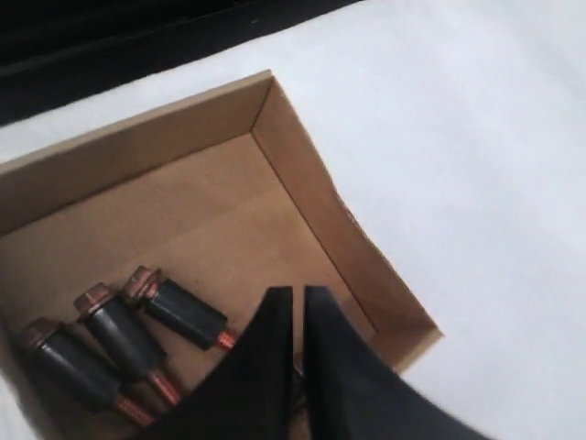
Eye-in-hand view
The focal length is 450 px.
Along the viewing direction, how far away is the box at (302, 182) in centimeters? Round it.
24

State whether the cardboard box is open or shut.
The cardboard box is open.

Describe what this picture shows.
A dark gripper reaches over an open cardboard box holding several black and copper-coloured bolt-like parts, on a white surface.

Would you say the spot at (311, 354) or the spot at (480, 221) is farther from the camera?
spot at (480, 221)

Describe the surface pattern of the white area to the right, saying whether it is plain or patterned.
Plain, with no pattern

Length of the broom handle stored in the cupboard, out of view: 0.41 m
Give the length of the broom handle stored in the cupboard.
The broom handle is 0.41 m long.

